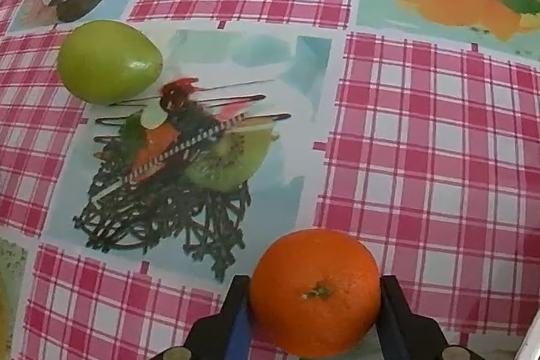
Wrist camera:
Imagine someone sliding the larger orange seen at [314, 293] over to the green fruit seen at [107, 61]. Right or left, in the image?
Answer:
left
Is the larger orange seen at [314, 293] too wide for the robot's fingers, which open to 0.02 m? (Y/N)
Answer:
Y
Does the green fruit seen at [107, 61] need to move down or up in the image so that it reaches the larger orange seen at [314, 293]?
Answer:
down
